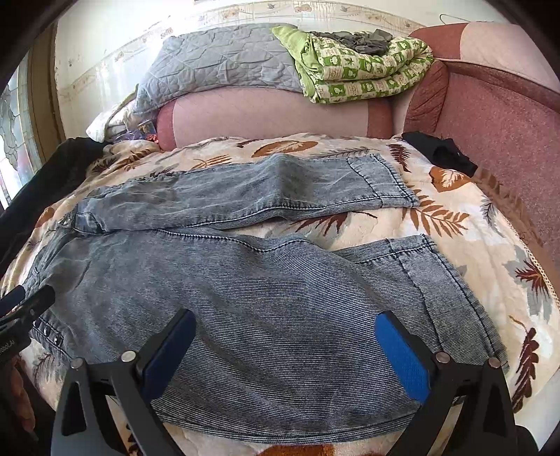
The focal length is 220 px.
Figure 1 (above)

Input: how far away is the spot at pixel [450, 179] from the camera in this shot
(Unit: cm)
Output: Roughly 32.7 centimetres.
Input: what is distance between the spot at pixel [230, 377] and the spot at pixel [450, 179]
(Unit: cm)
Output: Approximately 48.5 centimetres.
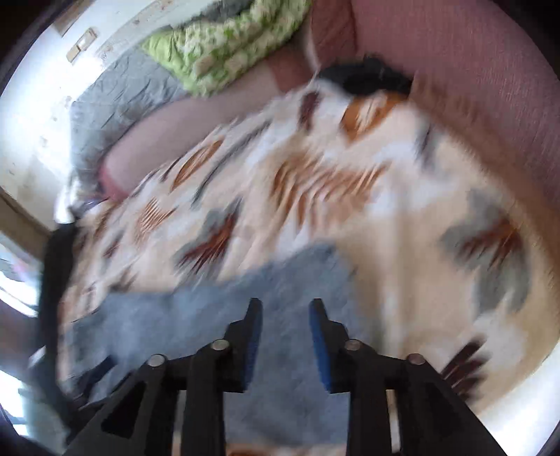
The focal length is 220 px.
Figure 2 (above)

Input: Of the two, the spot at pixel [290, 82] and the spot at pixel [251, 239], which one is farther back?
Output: The spot at pixel [290, 82] is more distant.
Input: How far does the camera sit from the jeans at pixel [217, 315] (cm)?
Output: Approximately 21.2 centimetres.
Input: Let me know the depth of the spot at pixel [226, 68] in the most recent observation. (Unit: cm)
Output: Somewhere near 36.7 centimetres.
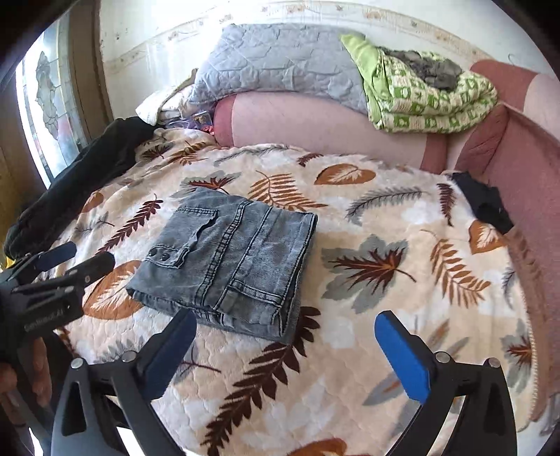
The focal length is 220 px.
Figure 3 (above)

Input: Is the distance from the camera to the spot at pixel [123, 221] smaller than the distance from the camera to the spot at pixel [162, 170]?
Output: yep
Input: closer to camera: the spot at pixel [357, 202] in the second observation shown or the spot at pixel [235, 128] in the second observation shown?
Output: Pretty sure it's the spot at pixel [357, 202] in the second observation shown.
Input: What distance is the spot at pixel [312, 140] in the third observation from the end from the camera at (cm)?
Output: Roughly 50.2 centimetres from the viewpoint.
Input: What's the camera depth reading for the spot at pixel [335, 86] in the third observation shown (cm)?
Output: Maybe 46.4 centimetres.
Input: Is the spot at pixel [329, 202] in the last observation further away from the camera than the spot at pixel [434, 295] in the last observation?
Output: yep
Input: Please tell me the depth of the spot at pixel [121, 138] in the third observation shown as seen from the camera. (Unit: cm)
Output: The camera is 51.4 centimetres from the spot at pixel [121, 138] in the third observation shown.
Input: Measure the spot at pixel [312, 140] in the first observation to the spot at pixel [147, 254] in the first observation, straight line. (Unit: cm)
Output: About 46.6 centimetres.
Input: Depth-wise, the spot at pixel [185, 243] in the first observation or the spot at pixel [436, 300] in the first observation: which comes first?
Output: The spot at pixel [436, 300] in the first observation is nearer the lens.
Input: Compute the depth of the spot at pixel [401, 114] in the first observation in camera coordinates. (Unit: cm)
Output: Depth: 52.8 centimetres.
